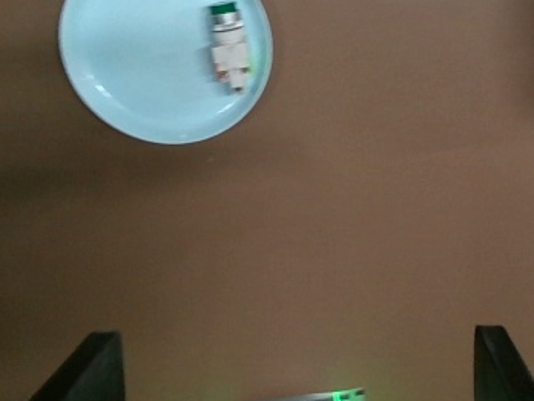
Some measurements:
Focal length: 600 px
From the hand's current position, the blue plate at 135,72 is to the left.
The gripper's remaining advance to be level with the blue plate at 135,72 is 38.8 centimeters.
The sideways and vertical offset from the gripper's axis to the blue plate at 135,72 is 17.7 centimeters left and 6.9 centimeters up.
